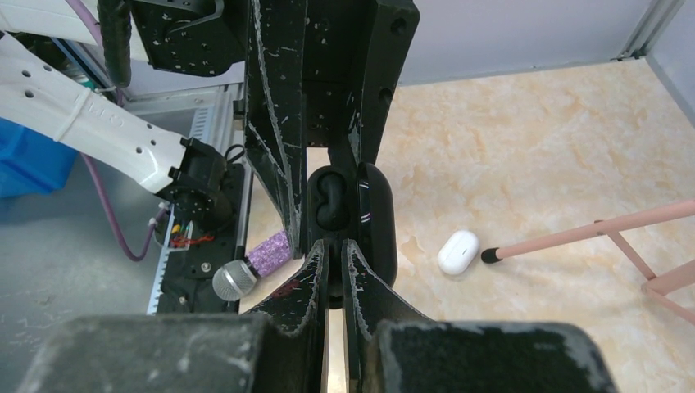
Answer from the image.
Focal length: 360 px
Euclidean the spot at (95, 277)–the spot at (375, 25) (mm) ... 575
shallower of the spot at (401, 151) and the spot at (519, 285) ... spot at (519, 285)
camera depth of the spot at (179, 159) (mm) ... 426
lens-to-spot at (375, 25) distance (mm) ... 157
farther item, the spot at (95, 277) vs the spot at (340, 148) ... spot at (95, 277)
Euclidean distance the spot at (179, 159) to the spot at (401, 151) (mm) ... 334
